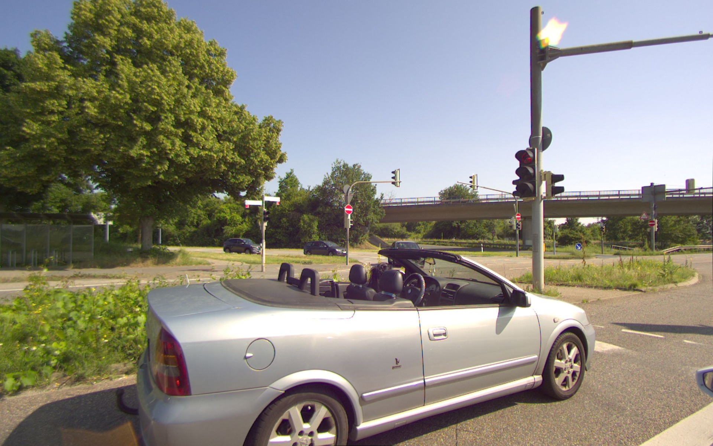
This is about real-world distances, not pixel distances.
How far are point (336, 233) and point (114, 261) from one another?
3119 cm

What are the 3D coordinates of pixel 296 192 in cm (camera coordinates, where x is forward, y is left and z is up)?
(5306, 904, 461)

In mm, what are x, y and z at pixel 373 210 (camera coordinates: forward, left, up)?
(53750, -2019, 2097)

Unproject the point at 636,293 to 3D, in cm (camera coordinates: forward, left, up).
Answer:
(870, -659, -155)

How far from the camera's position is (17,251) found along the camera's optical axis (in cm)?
1982

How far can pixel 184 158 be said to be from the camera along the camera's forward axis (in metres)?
17.5

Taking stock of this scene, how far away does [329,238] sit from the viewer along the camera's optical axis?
48.6 m

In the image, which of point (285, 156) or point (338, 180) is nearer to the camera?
point (285, 156)

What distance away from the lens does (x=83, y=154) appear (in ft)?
55.5

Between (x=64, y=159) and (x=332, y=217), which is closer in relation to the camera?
(x=64, y=159)

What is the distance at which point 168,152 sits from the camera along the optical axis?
1653 cm

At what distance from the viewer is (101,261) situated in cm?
1832

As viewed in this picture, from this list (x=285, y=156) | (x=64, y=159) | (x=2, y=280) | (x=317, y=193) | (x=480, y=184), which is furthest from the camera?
(x=317, y=193)

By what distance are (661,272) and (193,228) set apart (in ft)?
191

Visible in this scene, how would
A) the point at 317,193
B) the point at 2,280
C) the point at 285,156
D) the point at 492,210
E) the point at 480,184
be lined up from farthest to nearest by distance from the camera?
1. the point at 492,210
2. the point at 317,193
3. the point at 480,184
4. the point at 285,156
5. the point at 2,280

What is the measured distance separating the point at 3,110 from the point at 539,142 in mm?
24956

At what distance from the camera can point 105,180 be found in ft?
69.1

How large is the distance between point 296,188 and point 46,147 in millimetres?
36688

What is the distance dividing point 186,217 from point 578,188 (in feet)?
191

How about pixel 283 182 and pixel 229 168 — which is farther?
pixel 283 182

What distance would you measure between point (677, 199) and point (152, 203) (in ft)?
210

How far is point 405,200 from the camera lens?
56294 millimetres

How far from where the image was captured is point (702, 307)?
23.7 feet
